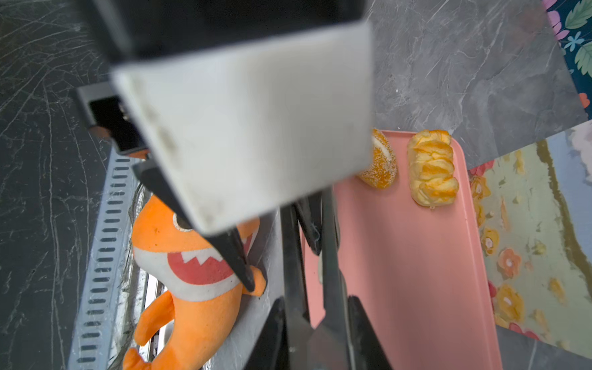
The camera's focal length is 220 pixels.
Quick one: depth of the surface at x=477, y=194 in metres? Digits only. 0.330
If you stretched a string from the surface at x=382, y=288 straight to the surface at x=113, y=361, how long would it be in metres? Digits only. 0.330
how far the surface at x=469, y=353 from the surface at x=435, y=286
(Unit: metres) Digits only. 0.087
The surface at x=435, y=286 is further than the surface at x=240, y=276 by how much in metres? Digits only. 0.183
depth of the surface at x=382, y=288
(Unit: metres) Digits only. 0.305
What's the depth of the surface at x=113, y=361 in this frame in metres? Digits only. 0.277
I want to know how far the surface at x=240, y=276 is from the surface at x=520, y=251. (Unit: metres) Digits only. 0.333
Could you estimate how far the surface at x=469, y=353 is from the camera in metres? Digits only. 0.288
